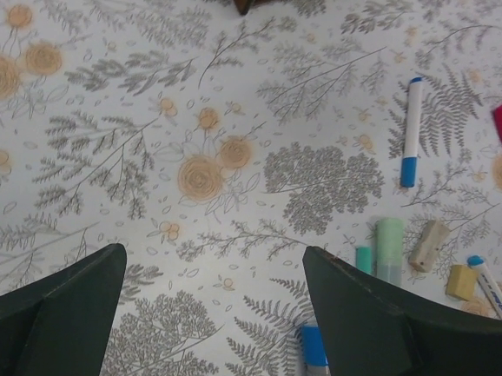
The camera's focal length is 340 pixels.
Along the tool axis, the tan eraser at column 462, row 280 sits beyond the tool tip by 8.6 cm.
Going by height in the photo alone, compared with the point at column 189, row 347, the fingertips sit higher.
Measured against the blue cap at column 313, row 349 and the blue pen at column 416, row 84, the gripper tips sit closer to the blue cap.
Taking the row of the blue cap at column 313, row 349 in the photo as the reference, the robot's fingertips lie above it.
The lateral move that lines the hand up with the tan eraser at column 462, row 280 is 25.2 cm to the right.
